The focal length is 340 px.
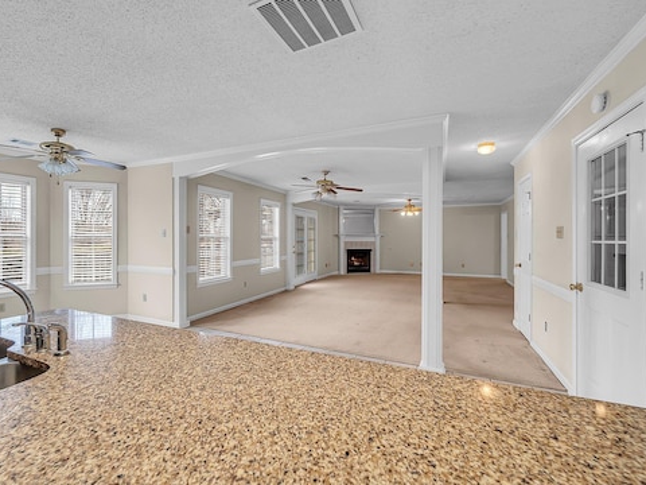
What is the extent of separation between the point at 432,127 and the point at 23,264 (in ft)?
17.5

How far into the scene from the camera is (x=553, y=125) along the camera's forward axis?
11.3 feet

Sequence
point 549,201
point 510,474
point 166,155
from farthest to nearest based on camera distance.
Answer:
1. point 166,155
2. point 549,201
3. point 510,474

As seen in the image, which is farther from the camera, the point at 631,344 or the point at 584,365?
the point at 584,365

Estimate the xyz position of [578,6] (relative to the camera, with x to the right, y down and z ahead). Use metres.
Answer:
(1.23, -1.16, 1.81)

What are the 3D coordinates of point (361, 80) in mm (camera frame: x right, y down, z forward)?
(255, -1163, 2461)

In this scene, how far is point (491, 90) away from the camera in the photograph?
9.02 feet

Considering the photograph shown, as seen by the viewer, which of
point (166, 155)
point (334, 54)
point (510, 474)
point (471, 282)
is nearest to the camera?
point (510, 474)

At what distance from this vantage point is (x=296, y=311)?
568 centimetres

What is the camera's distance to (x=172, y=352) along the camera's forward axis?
1.16m

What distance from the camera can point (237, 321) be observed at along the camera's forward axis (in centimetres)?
499

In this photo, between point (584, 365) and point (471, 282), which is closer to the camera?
point (584, 365)

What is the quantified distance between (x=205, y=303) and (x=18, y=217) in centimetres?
282

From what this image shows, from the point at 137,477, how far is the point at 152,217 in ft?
15.8

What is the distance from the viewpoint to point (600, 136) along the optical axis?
253cm

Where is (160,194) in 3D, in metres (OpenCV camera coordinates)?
(-2.40, -0.70, 4.68)

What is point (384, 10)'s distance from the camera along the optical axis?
1.73 m

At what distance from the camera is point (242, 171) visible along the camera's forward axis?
18.6 ft

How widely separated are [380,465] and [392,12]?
194 cm

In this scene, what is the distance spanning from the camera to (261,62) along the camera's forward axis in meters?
2.16

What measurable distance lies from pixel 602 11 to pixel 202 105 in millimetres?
2599

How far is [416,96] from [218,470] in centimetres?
284

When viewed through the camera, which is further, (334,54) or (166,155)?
(166,155)
